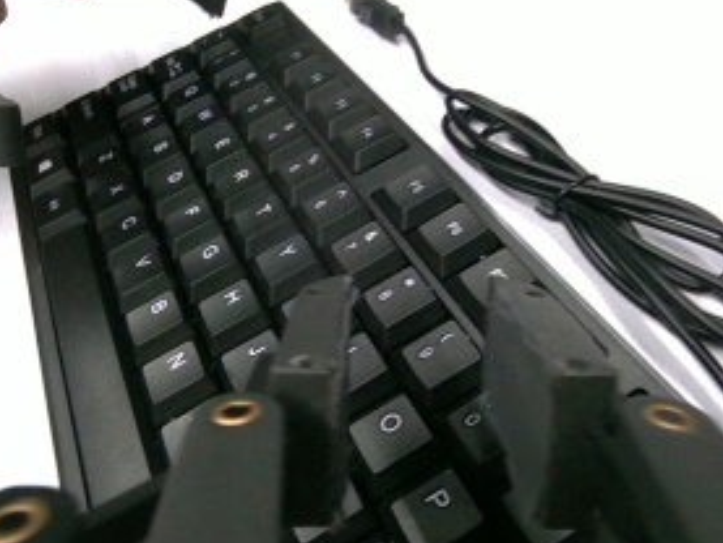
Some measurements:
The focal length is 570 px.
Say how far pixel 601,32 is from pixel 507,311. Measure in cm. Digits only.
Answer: 18.2
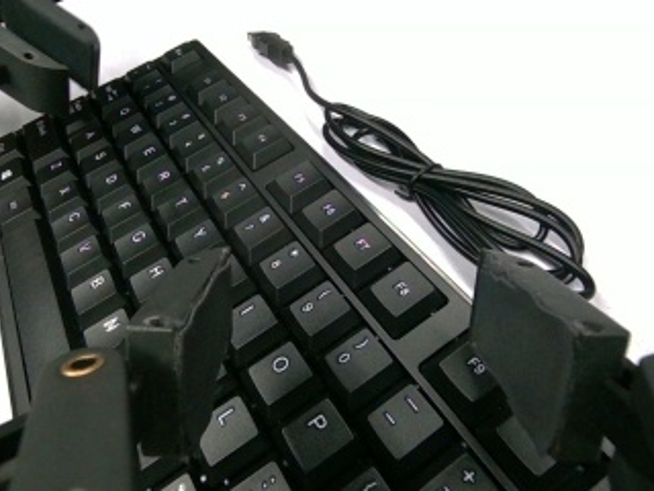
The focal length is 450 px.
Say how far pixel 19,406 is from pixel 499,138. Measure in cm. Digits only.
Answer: 19.3
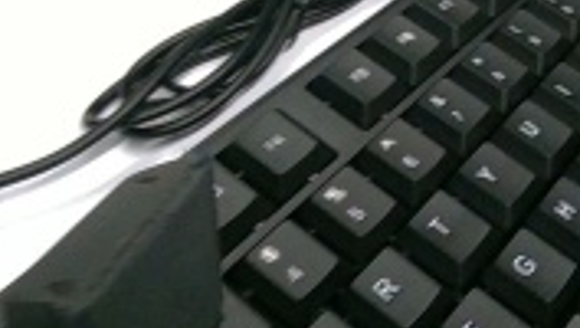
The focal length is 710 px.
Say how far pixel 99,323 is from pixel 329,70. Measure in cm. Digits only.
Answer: 11.5
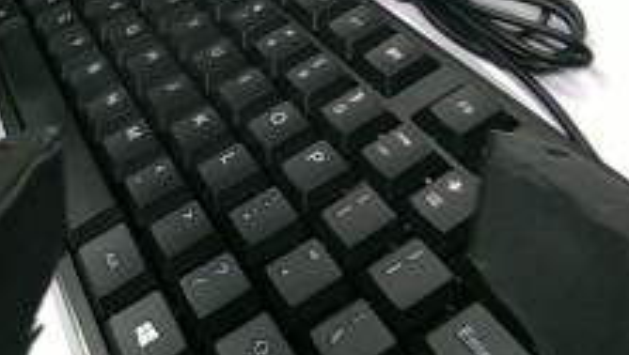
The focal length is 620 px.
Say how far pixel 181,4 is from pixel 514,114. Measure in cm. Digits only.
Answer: 12.0
